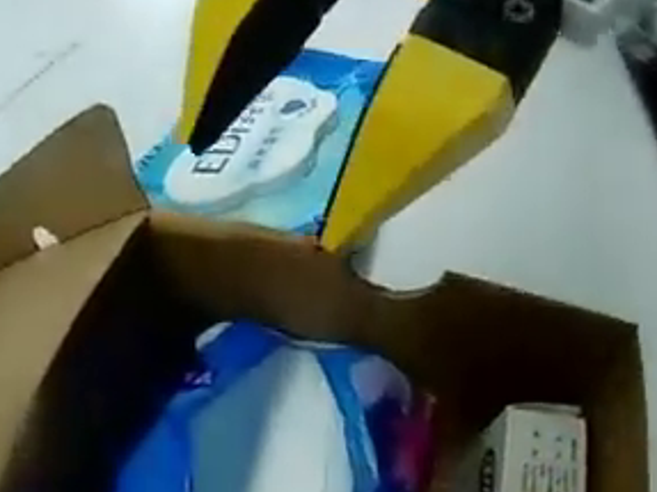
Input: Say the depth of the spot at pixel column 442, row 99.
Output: About 8.0cm from the camera.
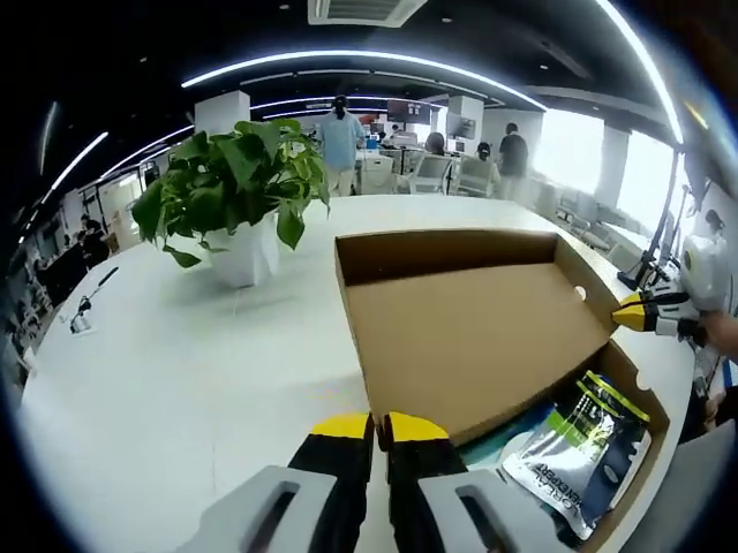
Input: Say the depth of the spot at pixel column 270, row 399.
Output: About 23.7cm from the camera.
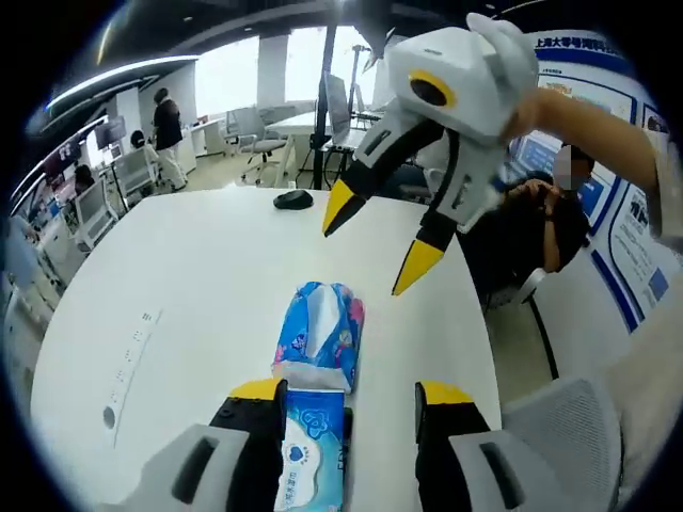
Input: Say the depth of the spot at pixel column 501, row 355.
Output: About 109.5cm from the camera.
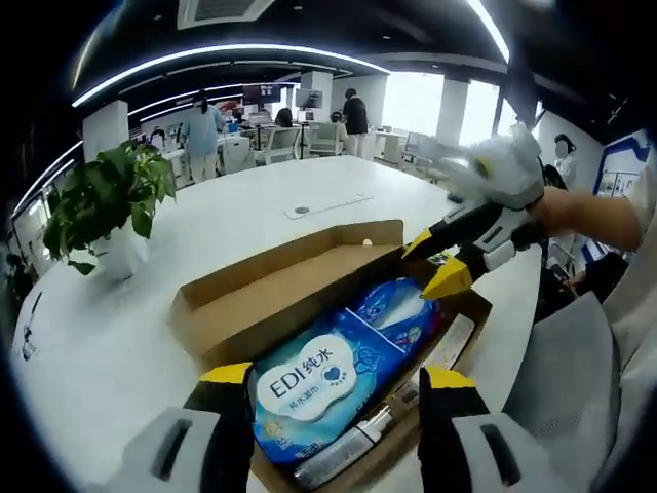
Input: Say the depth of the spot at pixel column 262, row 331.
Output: About 19.1cm from the camera.
